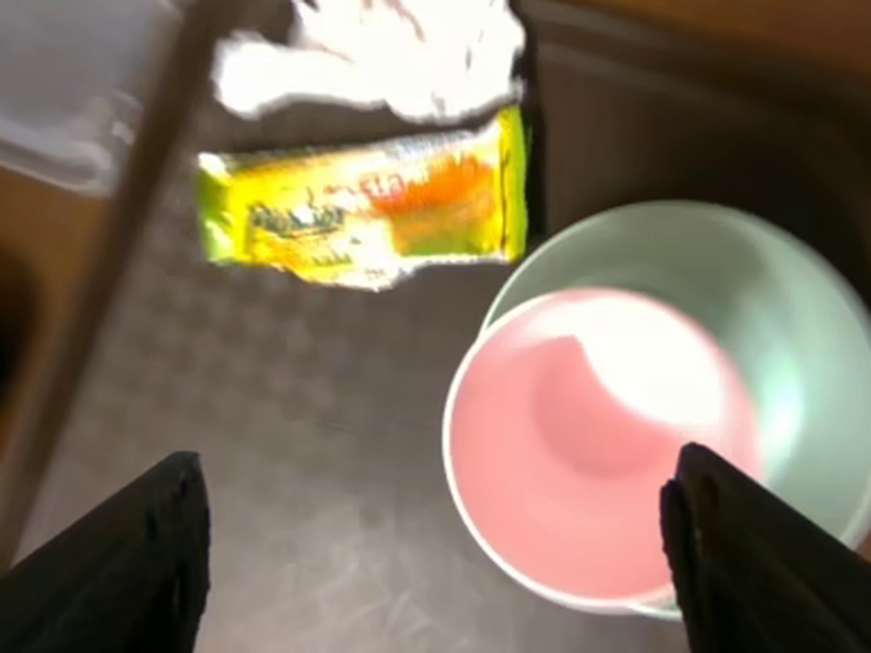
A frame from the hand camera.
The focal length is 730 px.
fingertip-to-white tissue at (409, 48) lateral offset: 7 millimeters left
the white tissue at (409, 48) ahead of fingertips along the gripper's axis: 217 millimeters
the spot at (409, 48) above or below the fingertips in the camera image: above
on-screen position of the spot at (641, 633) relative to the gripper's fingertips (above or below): below
